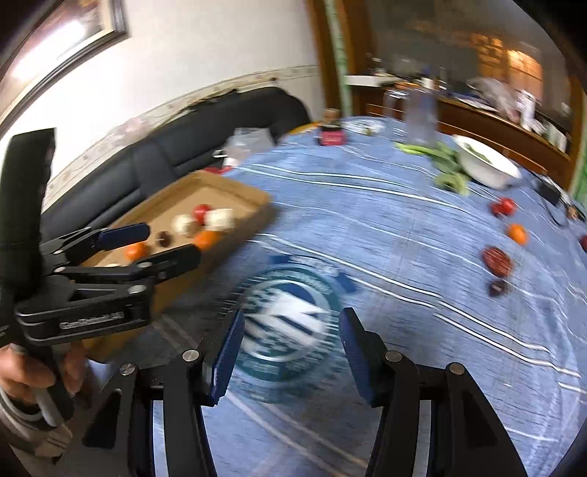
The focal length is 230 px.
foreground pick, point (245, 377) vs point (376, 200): Point (245, 377)
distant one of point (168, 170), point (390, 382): Point (168, 170)
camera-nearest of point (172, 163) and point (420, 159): Point (420, 159)
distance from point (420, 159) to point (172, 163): 103.7 centimeters
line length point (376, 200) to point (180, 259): 26.2 centimeters
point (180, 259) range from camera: 13.2 centimeters
